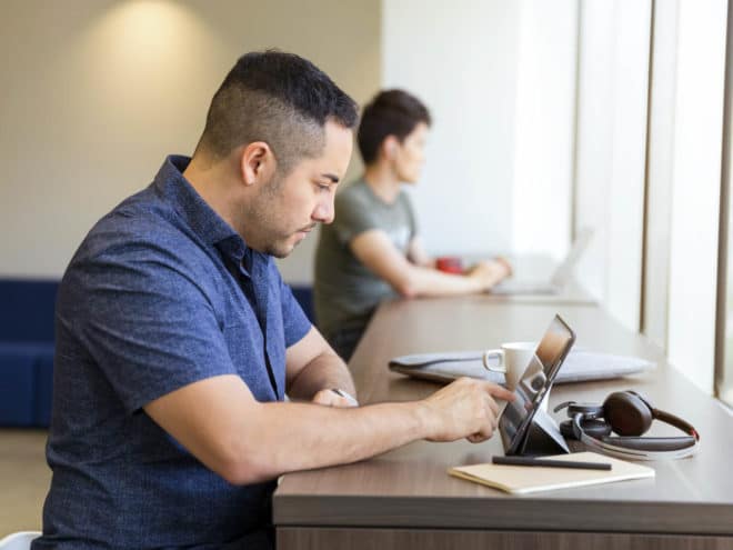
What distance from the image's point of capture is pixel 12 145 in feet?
19.7

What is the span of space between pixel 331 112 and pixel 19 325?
475 cm

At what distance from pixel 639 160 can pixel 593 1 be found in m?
1.54

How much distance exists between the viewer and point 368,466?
1454mm

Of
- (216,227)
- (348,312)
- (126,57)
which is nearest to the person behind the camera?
(216,227)

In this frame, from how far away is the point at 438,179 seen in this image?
4.90 m

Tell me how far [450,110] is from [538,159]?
0.58 metres

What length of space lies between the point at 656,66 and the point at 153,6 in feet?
11.7

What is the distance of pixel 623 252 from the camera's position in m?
3.84

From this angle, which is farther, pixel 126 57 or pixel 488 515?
pixel 126 57

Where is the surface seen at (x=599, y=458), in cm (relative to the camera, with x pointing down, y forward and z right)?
(25, 145, 31)

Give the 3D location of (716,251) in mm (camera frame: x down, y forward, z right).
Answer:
(-50, 2312, 751)

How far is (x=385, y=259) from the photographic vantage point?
357 centimetres

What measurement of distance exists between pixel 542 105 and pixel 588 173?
53cm

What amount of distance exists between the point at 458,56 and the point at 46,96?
2457 mm

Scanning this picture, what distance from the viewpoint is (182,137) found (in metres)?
5.97

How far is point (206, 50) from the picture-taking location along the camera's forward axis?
231 inches

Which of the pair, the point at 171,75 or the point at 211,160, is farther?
the point at 171,75

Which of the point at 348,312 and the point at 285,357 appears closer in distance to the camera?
the point at 285,357

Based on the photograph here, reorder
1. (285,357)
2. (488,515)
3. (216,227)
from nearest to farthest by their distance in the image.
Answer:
(488,515) → (216,227) → (285,357)

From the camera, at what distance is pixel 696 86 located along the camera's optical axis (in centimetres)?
260

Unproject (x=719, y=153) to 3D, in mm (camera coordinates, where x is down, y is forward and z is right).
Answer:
(-259, 2311, 756)

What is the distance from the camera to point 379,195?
3859 mm
